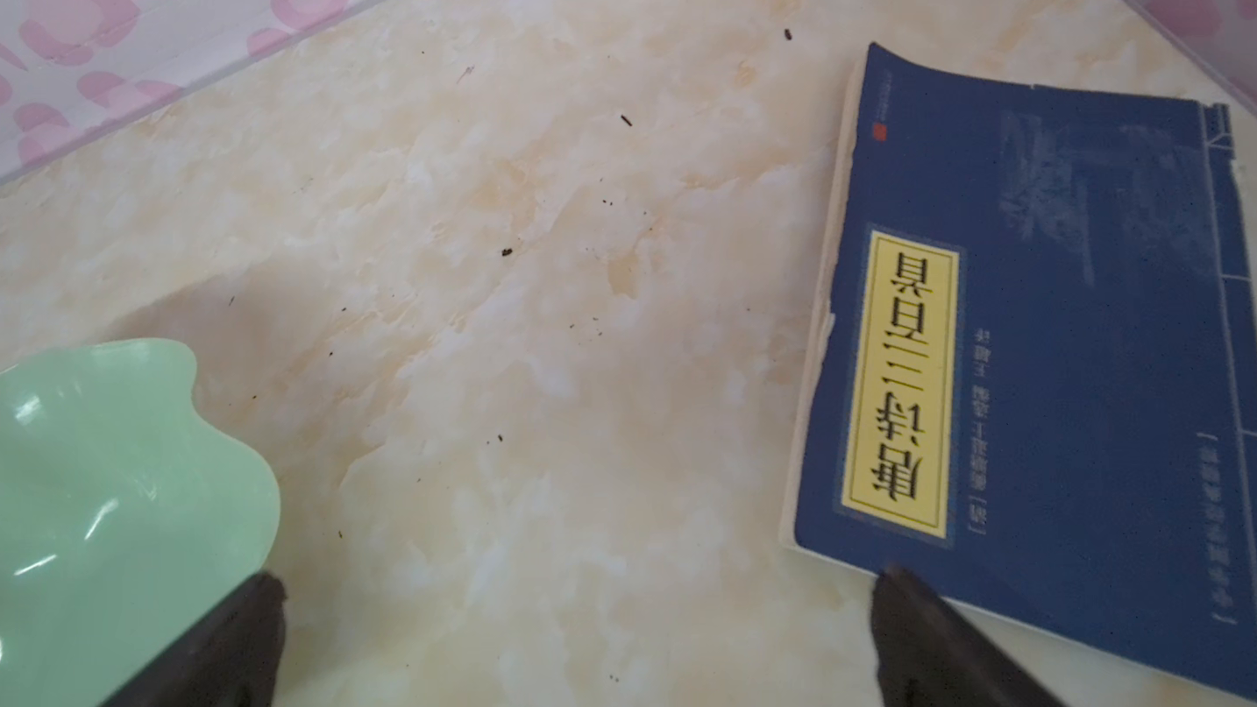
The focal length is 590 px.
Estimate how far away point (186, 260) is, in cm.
33.5
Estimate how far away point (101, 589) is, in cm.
25.6
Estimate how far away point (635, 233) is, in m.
0.268
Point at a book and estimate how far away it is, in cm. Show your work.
Location: (1058, 378)
Edges: (1036, 628), (1130, 95)
Apparent size = sqrt((1130 - 1036)^2 + (628 - 95)^2) = 541 px
Physical size ≈ 18.4 cm
Distance from the camera = focal length * physical size / apparent size = 590 * 18.4 / 541 = 20.1 cm
